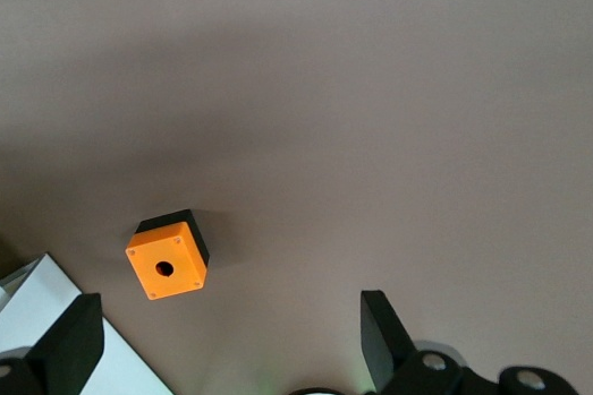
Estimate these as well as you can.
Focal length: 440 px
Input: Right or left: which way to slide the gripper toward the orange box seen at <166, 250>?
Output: Left
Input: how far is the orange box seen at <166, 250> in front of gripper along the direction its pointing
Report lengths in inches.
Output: 13.3 in
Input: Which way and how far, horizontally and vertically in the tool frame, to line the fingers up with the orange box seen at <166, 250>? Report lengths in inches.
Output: 3.8 in to the left / 4.4 in down
